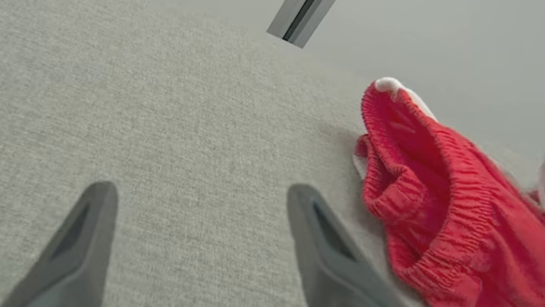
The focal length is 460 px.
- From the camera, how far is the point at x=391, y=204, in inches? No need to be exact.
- Around 9 in
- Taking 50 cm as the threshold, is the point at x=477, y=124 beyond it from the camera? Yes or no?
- Yes
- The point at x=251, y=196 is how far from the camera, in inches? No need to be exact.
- Around 9 in
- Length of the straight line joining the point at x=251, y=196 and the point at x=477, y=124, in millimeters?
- Around 777 mm
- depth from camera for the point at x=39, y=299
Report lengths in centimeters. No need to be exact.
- Around 7 cm
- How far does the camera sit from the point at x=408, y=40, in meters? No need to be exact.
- Around 0.78 m
